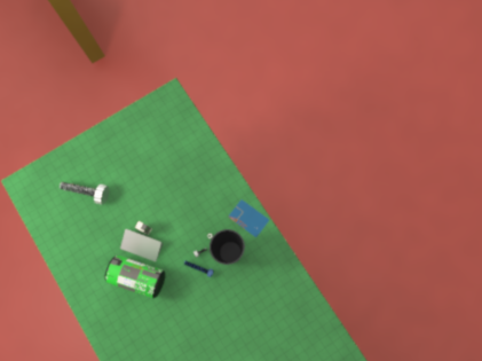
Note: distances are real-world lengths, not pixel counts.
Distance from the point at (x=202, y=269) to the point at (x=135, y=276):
6 in
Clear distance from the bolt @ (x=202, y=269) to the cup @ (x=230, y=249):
1 in
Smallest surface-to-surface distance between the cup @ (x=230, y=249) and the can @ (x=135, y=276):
5 in
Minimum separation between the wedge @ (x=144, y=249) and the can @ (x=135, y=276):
1 in
